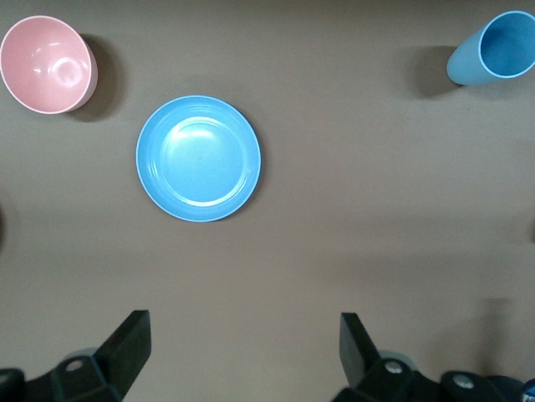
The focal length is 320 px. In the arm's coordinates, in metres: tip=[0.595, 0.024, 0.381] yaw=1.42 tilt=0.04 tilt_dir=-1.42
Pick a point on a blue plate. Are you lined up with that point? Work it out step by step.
Blue plate: at (198, 157)
Spot straight below the gripper: (270, 208)
Offset right in the image ~ -0.116 m
Offset up in the image ~ 0.086 m
Image right, in the arm's axes = (cos(yaw), sin(yaw)) = (cos(1.42), sin(1.42)) = (0.150, 0.989)
Image up, in the arm's axes = (-sin(yaw), cos(yaw)) = (-0.989, 0.150)
Move = offset right * image right + offset up * image up = -0.116 * (0.150, 0.989) + 0.086 * (-0.989, 0.150) = (-0.102, -0.102) m
Goal = tip + move = (0.595, 0.024) + (-0.102, -0.102) = (0.493, -0.078) m
Length of the move = sqrt((-0.102)**2 + (-0.102)**2) = 0.144 m
Lined up (within 0.02 m)? 0.144 >= 0.02, so no
